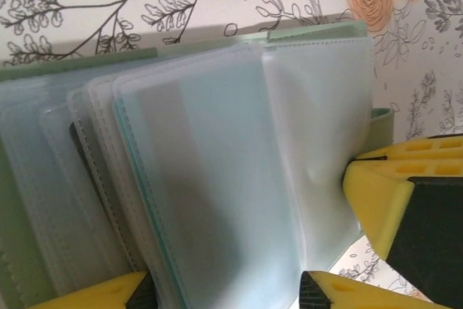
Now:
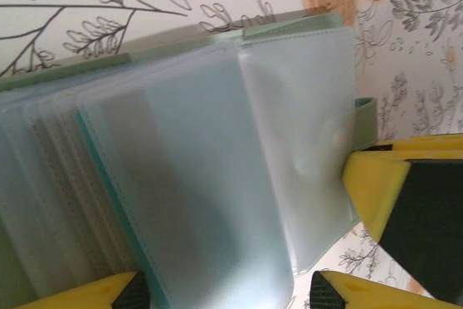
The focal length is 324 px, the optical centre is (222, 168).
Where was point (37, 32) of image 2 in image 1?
[121, 3]
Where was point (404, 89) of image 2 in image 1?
[433, 87]
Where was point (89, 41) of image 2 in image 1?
[162, 15]
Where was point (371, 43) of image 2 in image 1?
[405, 40]
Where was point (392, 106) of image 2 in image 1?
[421, 103]
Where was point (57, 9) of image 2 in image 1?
out of view
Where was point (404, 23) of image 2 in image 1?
[436, 24]
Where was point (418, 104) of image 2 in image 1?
[445, 103]
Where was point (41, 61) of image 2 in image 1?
[122, 30]
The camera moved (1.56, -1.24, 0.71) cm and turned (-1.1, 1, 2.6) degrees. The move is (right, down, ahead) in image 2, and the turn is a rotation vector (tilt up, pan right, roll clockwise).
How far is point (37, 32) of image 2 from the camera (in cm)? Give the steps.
In image 1: (121, 3)
Lens distortion: small
Without the rotation = (121, 3) rotated by (1.1, -1, -2.6) degrees = (106, -1)
Parallax in x = 106 - 37 = 69 px
Pixels from centre = 106 - 222 = -116 px
Depth = (focal length * move right - pixels from centre * move ahead) / parallax = (324 * 1.56 - (-116) * 0.71) / 69 = (505.44 - (-82.36)) / 69 = 587.8 / 69 = 8.5 cm
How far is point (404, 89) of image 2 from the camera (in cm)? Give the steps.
In image 1: (433, 87)
Lens distortion: small
Without the rotation = (433, 87) rotated by (1.1, -1, -2.6) degrees = (422, 72)
Parallax in x = 422 - 404 = 18 px
Pixels from centre = 422 - 222 = 200 px
Depth = (focal length * move right - pixels from centre * move ahead) / parallax = (324 * 1.56 - 200 * 0.71) / 18 = (505.44 - 142) / 18 = 363.44 / 18 = 20.2 cm
